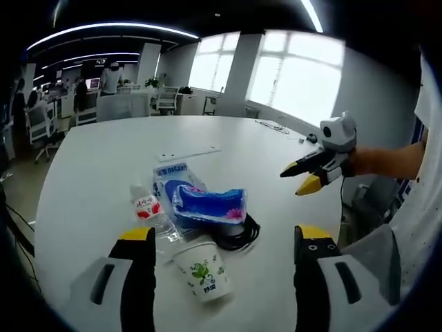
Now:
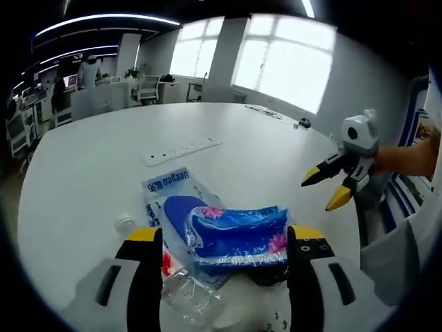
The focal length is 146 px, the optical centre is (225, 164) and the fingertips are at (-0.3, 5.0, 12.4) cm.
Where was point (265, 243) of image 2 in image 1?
[225, 212]
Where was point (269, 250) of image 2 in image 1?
[226, 216]
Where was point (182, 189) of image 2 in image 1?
[180, 177]
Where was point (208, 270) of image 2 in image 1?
[183, 223]
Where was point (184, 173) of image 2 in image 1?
[184, 167]
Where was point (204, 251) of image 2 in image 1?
[182, 208]
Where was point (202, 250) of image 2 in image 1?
[181, 208]
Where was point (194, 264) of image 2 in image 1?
[176, 218]
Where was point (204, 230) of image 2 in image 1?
[185, 196]
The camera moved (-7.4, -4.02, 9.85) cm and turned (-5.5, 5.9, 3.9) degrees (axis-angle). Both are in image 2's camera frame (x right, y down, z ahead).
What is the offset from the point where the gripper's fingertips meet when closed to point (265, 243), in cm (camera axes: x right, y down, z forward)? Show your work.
In image 1: (225, 212)
Lens distortion: too large to triangulate
Depth ~ 16.6 cm
Right of the camera ~ 5.3 cm
Down from the camera ~ 10.3 cm
Offset = (right, down, depth) - fingertips = (5.3, 10.3, 16.6) - (-0.3, 5.0, 12.4) = (5.6, 5.3, 4.2) cm
Would closing now pinch that exact spot? no
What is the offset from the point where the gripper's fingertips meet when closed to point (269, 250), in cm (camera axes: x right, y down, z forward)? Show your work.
In image 1: (226, 216)
Lens distortion: too large to triangulate
Depth ~ 15.6 cm
Right of the camera ~ 5.7 cm
Down from the camera ~ 11.0 cm
Offset = (right, down, depth) - fingertips = (5.7, 11.0, 15.6) - (-0.3, 5.0, 12.4) = (6.0, 6.0, 3.2) cm
Would closing now pinch that exact spot? no
